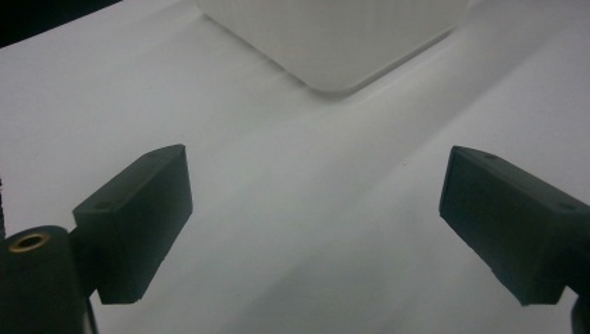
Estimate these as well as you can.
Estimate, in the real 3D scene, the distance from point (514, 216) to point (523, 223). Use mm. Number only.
3
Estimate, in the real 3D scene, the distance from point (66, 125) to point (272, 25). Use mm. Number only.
165
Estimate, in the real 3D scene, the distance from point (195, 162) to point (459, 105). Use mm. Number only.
156
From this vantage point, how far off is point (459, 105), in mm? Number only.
174
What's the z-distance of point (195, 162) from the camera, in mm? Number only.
175
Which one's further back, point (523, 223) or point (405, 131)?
point (405, 131)
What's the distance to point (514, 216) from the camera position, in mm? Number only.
72
